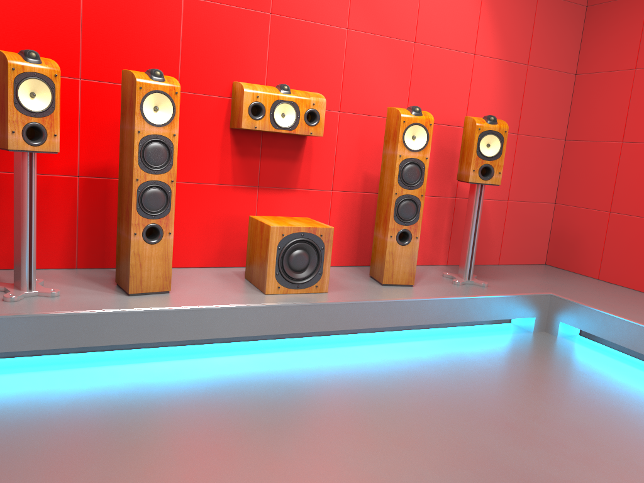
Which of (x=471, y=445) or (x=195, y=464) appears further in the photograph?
(x=471, y=445)

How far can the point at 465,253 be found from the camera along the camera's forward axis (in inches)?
140

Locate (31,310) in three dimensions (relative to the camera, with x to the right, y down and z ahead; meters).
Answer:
(-1.20, 0.28, 2.30)

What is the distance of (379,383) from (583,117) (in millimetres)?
2908

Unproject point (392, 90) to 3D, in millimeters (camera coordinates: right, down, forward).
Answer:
(462, -984, 3644)

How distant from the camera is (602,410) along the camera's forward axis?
244 cm

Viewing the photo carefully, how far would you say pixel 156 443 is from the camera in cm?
186

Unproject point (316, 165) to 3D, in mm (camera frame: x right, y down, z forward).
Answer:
(-38, -477, 3513)

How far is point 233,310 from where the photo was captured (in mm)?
2610

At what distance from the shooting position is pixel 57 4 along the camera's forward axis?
2.76 m

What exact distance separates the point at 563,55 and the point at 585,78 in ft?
0.79

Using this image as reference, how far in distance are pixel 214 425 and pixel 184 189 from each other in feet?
5.17

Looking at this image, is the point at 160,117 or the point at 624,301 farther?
the point at 624,301

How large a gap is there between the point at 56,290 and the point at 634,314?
3.06 metres

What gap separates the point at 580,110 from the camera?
4256 millimetres

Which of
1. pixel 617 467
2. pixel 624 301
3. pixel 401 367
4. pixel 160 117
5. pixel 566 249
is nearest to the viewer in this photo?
pixel 617 467

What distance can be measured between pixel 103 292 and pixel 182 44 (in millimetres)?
1400

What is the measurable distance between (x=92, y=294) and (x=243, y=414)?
99 cm

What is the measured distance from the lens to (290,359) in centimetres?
269

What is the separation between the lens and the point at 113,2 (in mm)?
2860

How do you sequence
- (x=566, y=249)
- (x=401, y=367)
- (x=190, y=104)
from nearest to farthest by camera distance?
(x=401, y=367), (x=190, y=104), (x=566, y=249)

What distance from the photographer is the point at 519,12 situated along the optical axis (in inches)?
156

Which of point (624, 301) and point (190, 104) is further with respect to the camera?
point (624, 301)
